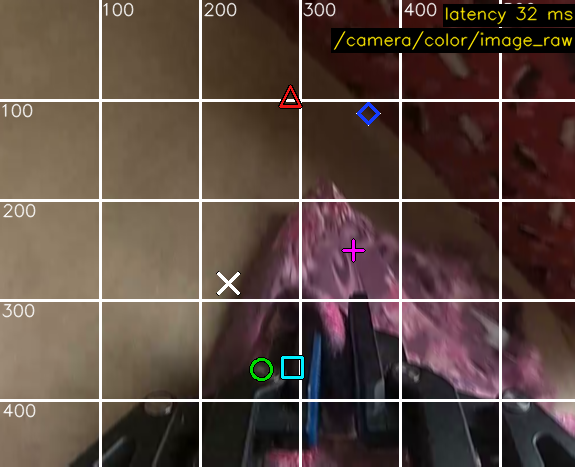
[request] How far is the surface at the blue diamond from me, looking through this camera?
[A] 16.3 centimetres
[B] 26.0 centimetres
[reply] B
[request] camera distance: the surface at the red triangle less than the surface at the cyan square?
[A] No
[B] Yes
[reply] A
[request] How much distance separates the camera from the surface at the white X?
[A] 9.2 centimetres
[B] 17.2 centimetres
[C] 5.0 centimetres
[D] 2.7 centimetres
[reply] B
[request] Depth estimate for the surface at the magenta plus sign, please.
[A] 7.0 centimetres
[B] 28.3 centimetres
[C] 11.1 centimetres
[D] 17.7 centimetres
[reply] D
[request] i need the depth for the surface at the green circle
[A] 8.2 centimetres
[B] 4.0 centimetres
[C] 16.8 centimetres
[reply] A
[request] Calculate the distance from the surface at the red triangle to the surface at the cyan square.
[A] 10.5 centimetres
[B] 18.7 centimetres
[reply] B
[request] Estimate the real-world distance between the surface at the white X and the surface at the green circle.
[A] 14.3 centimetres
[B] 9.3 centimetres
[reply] B
